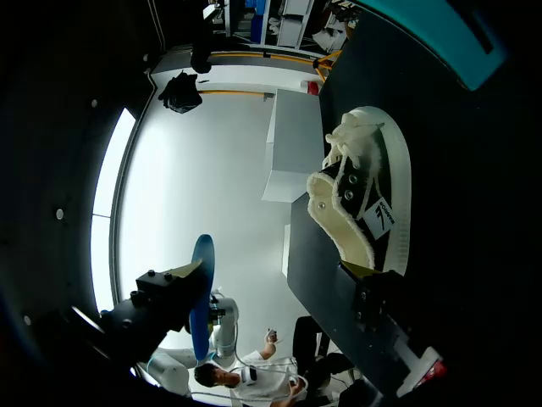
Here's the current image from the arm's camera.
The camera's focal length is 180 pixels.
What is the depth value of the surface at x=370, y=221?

Approximately 16.0 cm.

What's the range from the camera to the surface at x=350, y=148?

Approximately 18.1 cm.

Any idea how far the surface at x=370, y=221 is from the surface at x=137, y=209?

Approximately 207.6 cm.

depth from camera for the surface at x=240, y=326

Approximately 145.9 cm.

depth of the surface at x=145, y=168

Approximately 160.5 cm.

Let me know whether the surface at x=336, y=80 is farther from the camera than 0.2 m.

Yes.

